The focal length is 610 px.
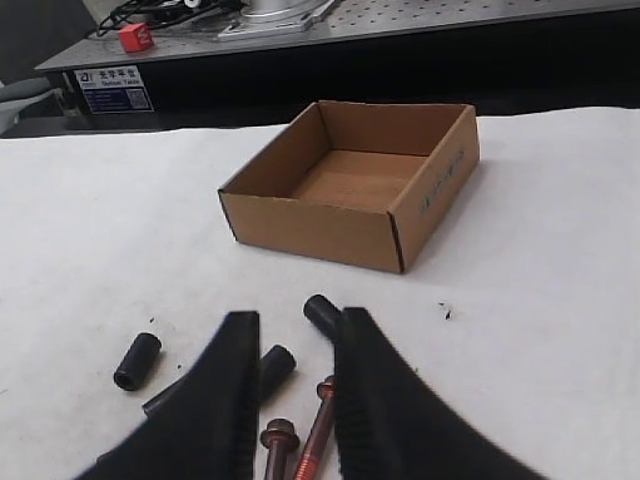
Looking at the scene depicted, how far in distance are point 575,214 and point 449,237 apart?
0.080 m

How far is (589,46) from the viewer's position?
0.567m

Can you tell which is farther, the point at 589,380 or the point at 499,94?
the point at 499,94

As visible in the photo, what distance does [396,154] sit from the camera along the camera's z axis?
53.2cm

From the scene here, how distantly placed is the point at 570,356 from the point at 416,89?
1.315 feet

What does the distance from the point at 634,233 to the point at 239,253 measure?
26.4 cm

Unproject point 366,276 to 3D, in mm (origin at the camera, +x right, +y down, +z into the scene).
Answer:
(30, 24, 409)

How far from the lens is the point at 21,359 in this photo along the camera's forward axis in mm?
422

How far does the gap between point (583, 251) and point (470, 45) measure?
30.5 centimetres

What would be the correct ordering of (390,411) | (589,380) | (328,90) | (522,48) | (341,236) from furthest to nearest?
(328,90) → (522,48) → (341,236) → (589,380) → (390,411)

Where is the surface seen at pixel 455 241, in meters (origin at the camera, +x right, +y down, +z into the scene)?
(0.090, 0.000, 0.415)

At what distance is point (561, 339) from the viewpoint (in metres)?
0.335

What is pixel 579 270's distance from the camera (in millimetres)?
368

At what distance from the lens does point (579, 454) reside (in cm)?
28.5

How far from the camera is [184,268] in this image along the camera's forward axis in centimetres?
46.6

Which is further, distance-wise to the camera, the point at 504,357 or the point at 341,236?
the point at 341,236

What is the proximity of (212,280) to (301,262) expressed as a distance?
67 millimetres

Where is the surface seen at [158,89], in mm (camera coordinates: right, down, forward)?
(-218, -202, 806)

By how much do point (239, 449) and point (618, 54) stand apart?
580 mm

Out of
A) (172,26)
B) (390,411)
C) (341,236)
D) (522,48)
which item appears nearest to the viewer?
(390,411)

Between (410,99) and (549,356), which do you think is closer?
(549,356)

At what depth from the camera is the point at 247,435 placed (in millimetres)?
101

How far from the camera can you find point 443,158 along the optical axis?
1.425ft
